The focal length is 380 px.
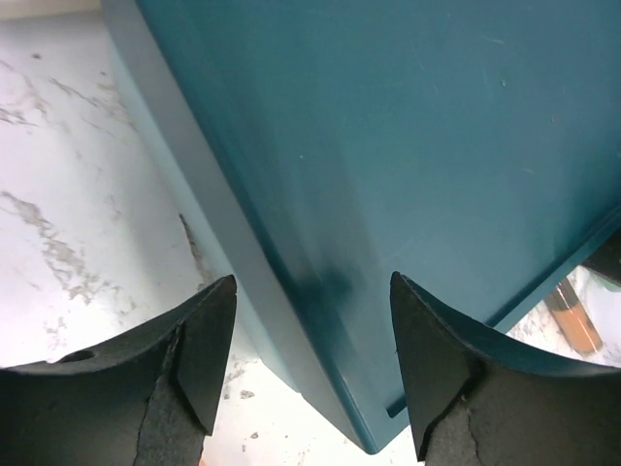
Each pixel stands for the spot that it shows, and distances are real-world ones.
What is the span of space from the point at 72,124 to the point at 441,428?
28.6 cm

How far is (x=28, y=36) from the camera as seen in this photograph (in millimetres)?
250

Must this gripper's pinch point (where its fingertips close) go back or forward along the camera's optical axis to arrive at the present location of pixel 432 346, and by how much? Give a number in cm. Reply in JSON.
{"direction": "back", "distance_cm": 5.4}

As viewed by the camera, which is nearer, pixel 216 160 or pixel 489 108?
pixel 216 160

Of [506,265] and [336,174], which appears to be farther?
[506,265]

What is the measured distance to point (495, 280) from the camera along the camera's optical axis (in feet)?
0.637

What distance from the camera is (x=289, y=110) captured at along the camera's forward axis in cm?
14.7

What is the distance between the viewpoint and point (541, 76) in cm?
21.8

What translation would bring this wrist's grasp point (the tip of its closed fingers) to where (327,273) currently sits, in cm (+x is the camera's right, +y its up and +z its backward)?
(0.6, 0.4, 0.1)

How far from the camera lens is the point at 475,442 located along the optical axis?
0.071 m

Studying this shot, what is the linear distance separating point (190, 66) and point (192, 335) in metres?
0.091

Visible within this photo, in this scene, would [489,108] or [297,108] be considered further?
[489,108]

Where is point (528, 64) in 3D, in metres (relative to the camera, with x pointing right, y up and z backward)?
(0.120, 0.096, -0.213)

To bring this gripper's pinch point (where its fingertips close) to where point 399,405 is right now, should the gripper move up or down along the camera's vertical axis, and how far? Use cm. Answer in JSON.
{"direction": "down", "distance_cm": 5.3}

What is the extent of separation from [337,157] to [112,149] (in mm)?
192

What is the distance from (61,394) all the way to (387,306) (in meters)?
0.130

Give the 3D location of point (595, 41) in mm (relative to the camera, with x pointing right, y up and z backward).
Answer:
(181, 125, -244)

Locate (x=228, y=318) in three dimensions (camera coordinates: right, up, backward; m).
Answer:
(-0.031, -0.030, -0.136)

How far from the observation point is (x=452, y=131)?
185mm

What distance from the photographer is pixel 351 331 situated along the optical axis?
0.151 m

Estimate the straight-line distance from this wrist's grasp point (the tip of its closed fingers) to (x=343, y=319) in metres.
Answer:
0.020

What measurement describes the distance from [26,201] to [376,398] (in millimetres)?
248

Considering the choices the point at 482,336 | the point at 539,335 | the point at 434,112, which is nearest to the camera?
the point at 482,336

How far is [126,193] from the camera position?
0.269 metres

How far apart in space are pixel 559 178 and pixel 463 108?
0.269 feet

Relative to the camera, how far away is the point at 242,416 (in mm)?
294

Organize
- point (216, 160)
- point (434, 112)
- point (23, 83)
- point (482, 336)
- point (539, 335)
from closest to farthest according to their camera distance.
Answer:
1. point (482, 336)
2. point (216, 160)
3. point (434, 112)
4. point (23, 83)
5. point (539, 335)
